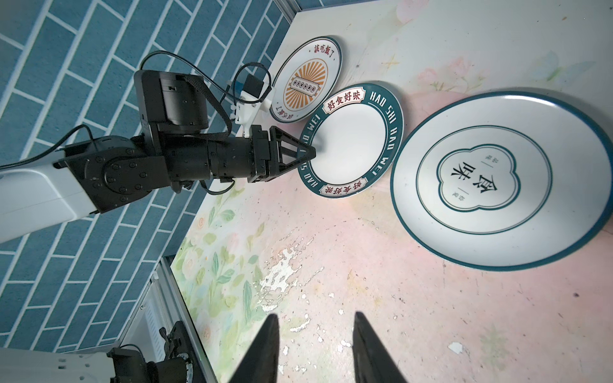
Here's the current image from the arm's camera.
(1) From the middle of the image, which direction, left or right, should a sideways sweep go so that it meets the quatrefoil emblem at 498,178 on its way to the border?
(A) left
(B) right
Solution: (B)
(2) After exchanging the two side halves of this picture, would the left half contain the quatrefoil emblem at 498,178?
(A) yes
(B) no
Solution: (A)
